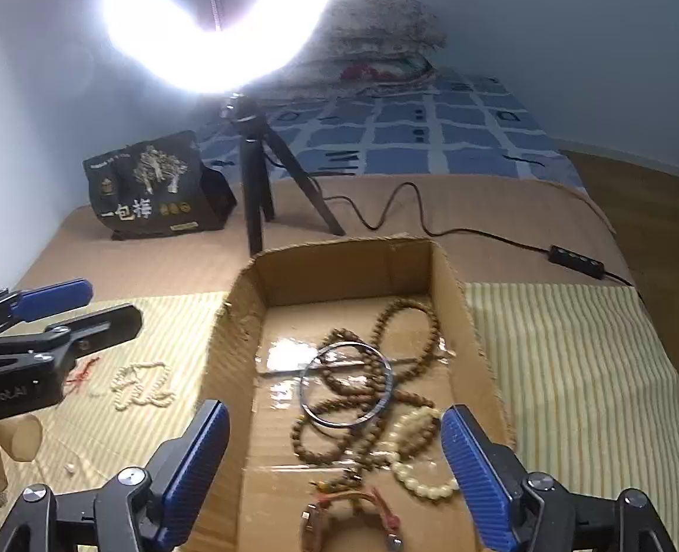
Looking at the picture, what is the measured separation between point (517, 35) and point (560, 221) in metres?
1.240

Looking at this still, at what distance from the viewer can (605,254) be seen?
14.20 inches

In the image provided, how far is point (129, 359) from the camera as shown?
0.325 metres

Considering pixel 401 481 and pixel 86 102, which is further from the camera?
pixel 86 102

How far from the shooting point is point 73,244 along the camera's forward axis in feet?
1.818

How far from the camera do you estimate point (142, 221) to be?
1.621ft

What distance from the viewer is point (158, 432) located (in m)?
0.257

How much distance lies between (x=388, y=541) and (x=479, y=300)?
225 millimetres

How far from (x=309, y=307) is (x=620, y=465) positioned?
30.3cm

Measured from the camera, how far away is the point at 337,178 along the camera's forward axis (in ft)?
1.825

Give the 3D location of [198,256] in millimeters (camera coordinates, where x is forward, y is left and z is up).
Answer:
(450, 183, 28)

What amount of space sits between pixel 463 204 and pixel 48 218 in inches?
31.15

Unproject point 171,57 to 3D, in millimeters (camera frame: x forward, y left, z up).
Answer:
(288, 165, 225)

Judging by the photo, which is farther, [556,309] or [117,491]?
[556,309]

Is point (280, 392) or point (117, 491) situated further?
point (280, 392)

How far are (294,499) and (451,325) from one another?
17.0cm

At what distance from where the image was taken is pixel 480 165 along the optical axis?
56.9 centimetres

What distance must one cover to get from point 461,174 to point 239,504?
1.770 feet

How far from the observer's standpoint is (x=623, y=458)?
18.2 cm

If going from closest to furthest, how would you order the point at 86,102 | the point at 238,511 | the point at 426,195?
1. the point at 238,511
2. the point at 426,195
3. the point at 86,102

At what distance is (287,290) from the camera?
0.333m

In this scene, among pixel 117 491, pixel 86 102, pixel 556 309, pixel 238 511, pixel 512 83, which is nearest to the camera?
pixel 117 491

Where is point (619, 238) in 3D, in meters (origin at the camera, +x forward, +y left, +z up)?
(0.905, -0.895, 0.144)
